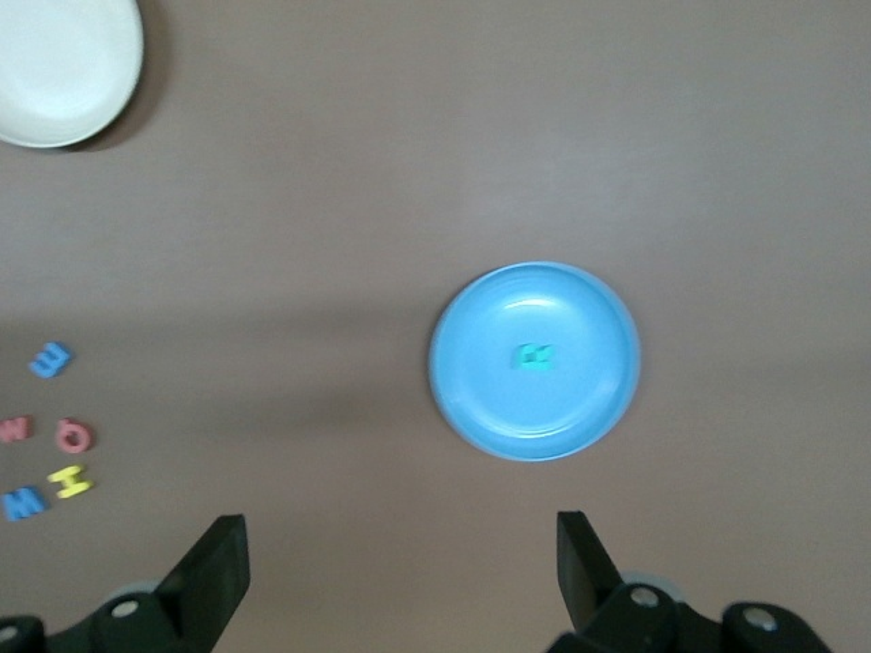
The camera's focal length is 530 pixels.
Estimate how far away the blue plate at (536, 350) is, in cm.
51.2
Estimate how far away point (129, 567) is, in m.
0.584
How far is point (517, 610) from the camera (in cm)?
57.8
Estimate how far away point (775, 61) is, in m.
0.484
